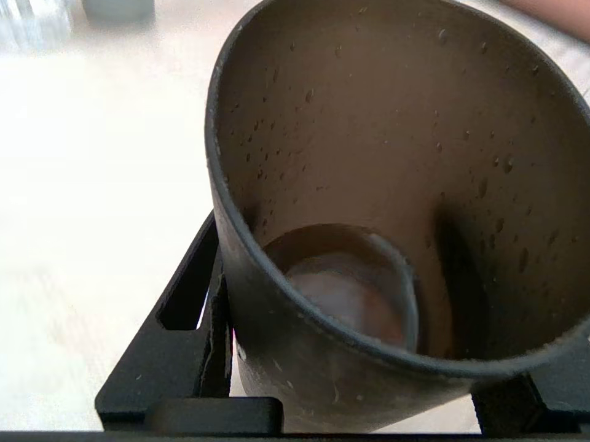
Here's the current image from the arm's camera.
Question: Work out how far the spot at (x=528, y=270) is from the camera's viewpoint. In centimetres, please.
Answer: The distance between the lens and the spot at (x=528, y=270) is 10.3 cm.

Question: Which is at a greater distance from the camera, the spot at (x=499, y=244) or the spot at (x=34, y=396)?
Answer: Of the spot at (x=499, y=244) and the spot at (x=34, y=396), the more remote from the camera is the spot at (x=34, y=396).

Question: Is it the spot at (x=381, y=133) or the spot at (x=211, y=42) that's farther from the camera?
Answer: Comparing the spot at (x=381, y=133) with the spot at (x=211, y=42), the object at greater depth is the spot at (x=211, y=42).

